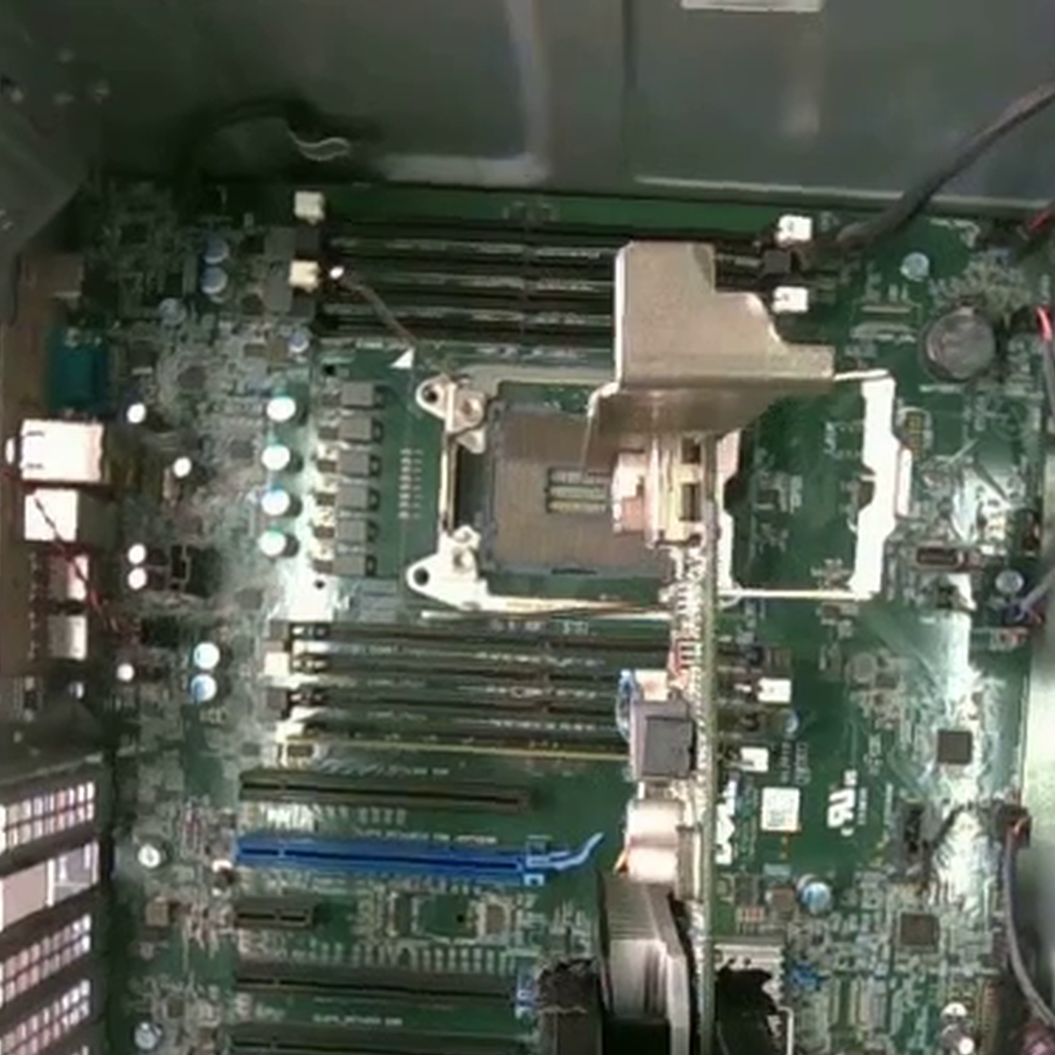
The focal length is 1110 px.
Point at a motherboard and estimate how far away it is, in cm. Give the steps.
Pixel: (572, 547)
Opposite edges: (112, 677), (1021, 688)
Size in the image = √((1021 − 112)² + (688 − 677)²) = 909 px
True size ≈ 28.1 cm
Depth = focal length × true size / size in the image = 1110 × 28.1 / 909 = 34.3 cm
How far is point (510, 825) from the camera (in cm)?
34.6
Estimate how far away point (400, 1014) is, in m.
0.351
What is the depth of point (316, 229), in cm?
32.5
